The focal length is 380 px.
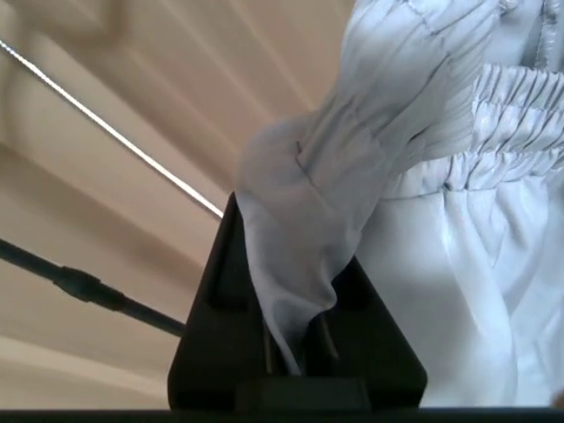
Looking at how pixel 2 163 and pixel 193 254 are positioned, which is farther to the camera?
pixel 193 254

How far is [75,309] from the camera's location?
0.669 m

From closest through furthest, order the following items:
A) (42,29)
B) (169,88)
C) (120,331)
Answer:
(42,29), (169,88), (120,331)

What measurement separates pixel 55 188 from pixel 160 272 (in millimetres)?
264

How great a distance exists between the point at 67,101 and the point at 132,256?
321 millimetres

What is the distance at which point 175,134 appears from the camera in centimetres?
59.2

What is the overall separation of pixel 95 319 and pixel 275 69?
57.8 cm

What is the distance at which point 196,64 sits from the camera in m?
0.570

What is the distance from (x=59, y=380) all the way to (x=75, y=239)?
38.4 centimetres

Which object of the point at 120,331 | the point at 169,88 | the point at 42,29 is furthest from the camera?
the point at 120,331

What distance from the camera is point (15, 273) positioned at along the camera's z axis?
0.582m

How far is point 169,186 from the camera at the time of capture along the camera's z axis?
2.035 ft

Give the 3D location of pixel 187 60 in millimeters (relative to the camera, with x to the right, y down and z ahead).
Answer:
(-145, -230, 565)

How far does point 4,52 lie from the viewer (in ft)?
1.322

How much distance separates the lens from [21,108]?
45.7 cm

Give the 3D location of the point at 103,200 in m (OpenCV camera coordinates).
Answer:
(-0.305, -0.019, 0.622)

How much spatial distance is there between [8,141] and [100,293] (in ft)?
0.841

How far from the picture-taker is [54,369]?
2.335 feet

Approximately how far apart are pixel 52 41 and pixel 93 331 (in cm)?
53.2

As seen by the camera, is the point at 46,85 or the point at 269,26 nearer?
the point at 46,85

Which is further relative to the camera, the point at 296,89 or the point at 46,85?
the point at 296,89

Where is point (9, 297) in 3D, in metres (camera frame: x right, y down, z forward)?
(-0.450, 0.144, 0.582)

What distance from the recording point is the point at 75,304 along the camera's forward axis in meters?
0.666
